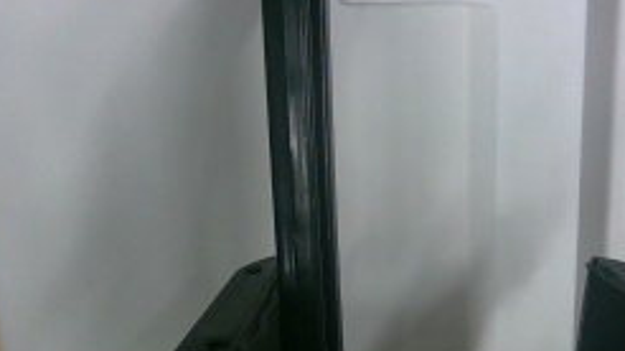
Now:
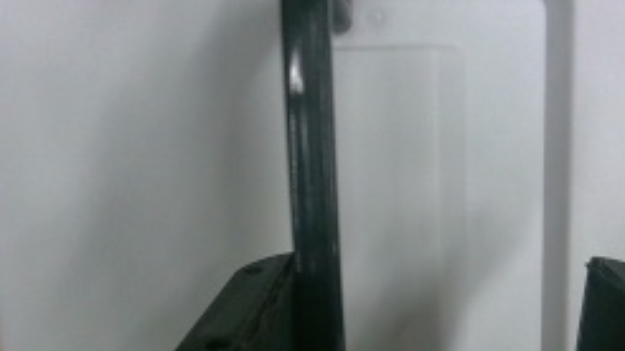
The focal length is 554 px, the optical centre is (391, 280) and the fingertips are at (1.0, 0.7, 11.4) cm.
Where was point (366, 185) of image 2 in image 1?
[388, 164]
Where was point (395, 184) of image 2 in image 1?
[419, 166]
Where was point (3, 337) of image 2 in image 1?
[2, 333]
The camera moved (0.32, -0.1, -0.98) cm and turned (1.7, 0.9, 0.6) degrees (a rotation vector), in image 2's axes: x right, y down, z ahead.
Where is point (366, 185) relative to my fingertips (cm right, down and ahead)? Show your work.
Same point in image 1: (388, 164)
Lens distortion: small
With the camera's turn undone = (388, 164) rotated by (-1.7, -0.9, -0.6) degrees = (378, 181)
Parallax in x = 378 - 366 = 12 px
Pixels from centre = 378 - 391 = -13 px
Depth = (focal length * move right - pixels from centre * move ahead) / parallax = (554 * 0.32 - (-13) * (-0.98)) / 12 = (177.28 - 12.74) / 12 = 164.54 / 12 = 13.7 cm
Right of the camera = (x - centre x) * depth / focal length = (366 - 391) * 13.7 / 554 = -0.6 cm
Down from the camera = (y - centre y) * depth / focal length = (185 - 280) * 13.7 / 554 = -2.3 cm
Offset = (right, down, depth) - fingertips = (-0.6, -2.3, 13.7) - (1.0, 0.7, 11.4) = (-1.6, -3.0, 2.3) cm
Between the fingers? no
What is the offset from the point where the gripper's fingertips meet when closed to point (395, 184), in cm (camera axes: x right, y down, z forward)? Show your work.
Same point in image 1: (419, 166)
Lens distortion: small
With the camera's turn undone = (419, 166) rotated by (-1.7, -0.9, -0.6) degrees = (409, 183)
Parallax in x = 409 - 395 = 14 px
Pixels from centre = 409 - 391 = 18 px
Depth = (focal length * move right - pixels from centre * move ahead) / parallax = (554 * 0.32 - 18 * (-0.98)) / 14 = (177.28 - (-17.64)) / 14 = 194.92 / 14 = 13.9 cm
Right of the camera = (x - centre x) * depth / focal length = (395 - 391) * 13.9 / 554 = 0.1 cm
Down from the camera = (y - centre y) * depth / focal length = (184 - 280) * 13.9 / 554 = -2.4 cm
Offset = (right, down, depth) - fingertips = (0.1, -2.4, 13.9) - (1.0, 0.7, 11.4) = (-0.9, -3.1, 2.5) cm
Between the fingers? no
